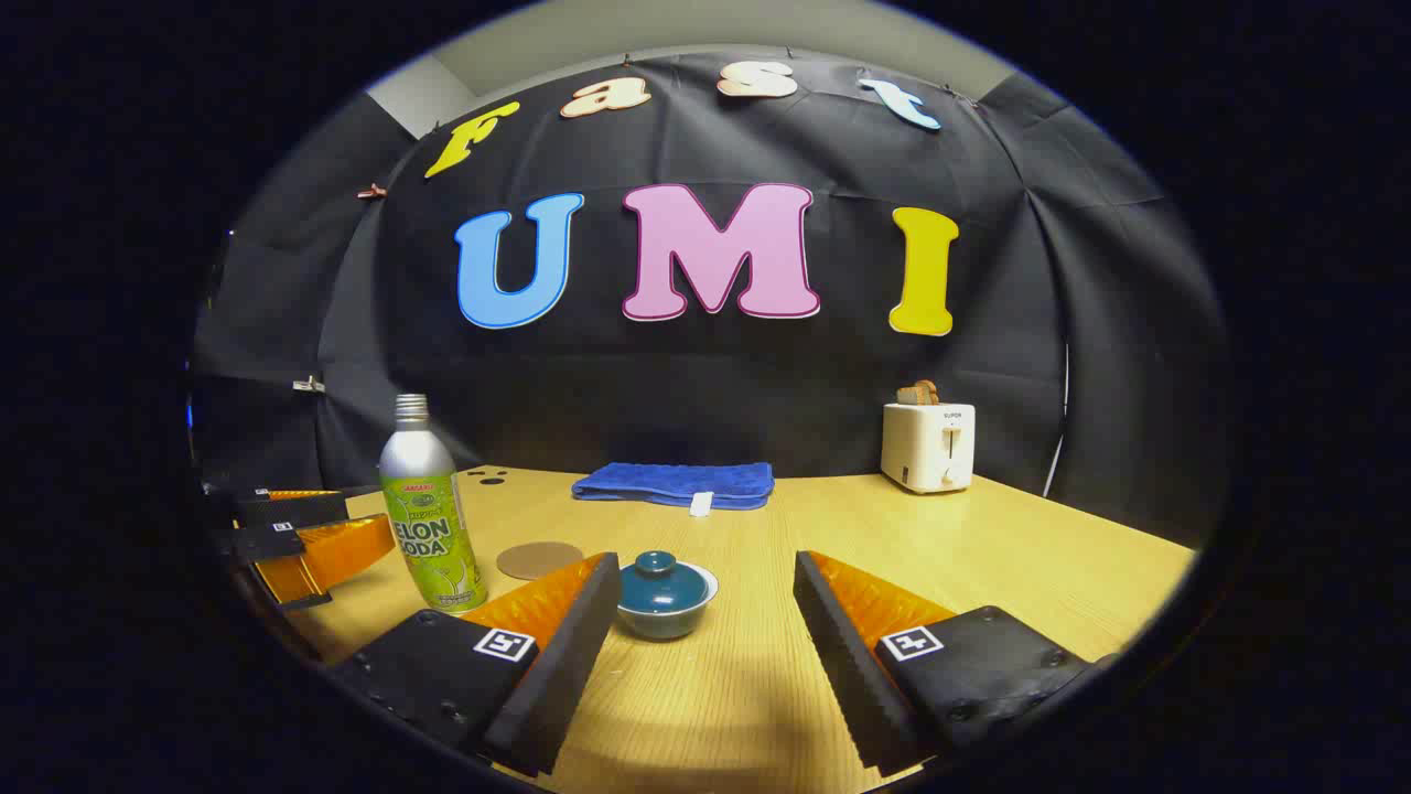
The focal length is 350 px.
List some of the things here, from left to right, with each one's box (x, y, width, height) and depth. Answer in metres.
1. green soda bottle: [379, 394, 108, 220], 0.179 m
2. blue letter U: [454, 193, 130, 137], 0.675 m
3. brown round coaster: [496, 541, 87, 39], 0.315 m
4. folded blue towel: [572, 463, 202, 46], 0.575 m
5. teal lidded bowl: [617, 550, 102, 90], 0.194 m
6. pink letter M: [623, 183, 197, 138], 0.601 m
7. white toaster: [881, 404, 95, 89], 0.491 m
8. yellow letter I: [888, 207, 71, 129], 0.548 m

